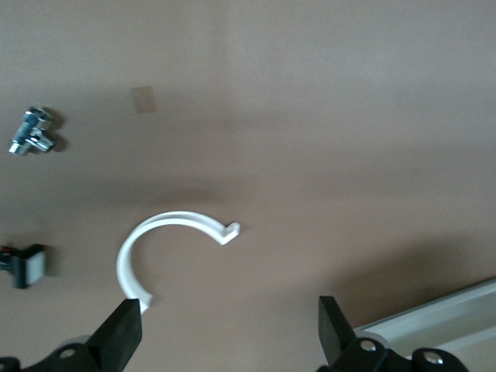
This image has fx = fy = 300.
**Question:** Looking at the gripper, is the white curved clip off to its left or its right?
(A) right
(B) left
**Answer:** B

**Question:** Distance the end effector must still advance to draw even with the white curved clip?
(A) 9 in
(B) 6 in
**Answer:** A

